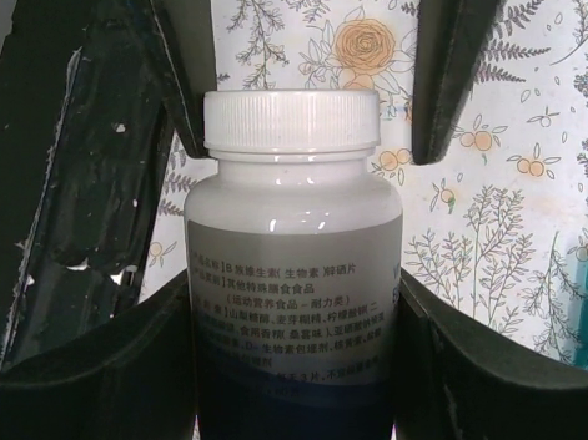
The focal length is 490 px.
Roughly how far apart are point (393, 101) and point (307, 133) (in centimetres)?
23.6

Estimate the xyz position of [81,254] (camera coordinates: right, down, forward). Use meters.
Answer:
(-0.135, 0.022, 0.313)

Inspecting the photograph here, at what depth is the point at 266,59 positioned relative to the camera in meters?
0.32

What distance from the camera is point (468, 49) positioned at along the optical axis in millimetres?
91

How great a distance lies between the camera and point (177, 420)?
109mm

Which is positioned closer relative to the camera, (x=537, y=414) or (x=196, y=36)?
(x=537, y=414)

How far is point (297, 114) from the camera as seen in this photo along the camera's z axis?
3.65 inches

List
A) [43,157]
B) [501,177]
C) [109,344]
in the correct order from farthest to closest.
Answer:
[43,157], [501,177], [109,344]

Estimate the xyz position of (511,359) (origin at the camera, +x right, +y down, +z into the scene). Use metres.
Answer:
(0.035, 0.022, 0.078)

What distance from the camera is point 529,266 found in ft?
0.95

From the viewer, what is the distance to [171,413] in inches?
4.05

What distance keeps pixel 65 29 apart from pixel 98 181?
0.11 metres

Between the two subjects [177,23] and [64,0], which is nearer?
[177,23]

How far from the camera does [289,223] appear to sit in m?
0.09

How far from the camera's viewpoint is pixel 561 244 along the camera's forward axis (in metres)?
0.29

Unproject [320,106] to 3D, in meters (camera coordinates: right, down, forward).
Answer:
(0.005, -0.022, 0.093)

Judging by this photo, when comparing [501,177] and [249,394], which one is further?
[501,177]

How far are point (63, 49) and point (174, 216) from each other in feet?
0.47

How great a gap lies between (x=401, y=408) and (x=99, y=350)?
7.3 centimetres

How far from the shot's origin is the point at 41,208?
1.040ft

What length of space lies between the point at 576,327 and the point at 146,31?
289 mm

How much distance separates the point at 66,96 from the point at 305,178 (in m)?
0.29

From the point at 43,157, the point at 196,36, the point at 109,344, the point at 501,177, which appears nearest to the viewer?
the point at 109,344
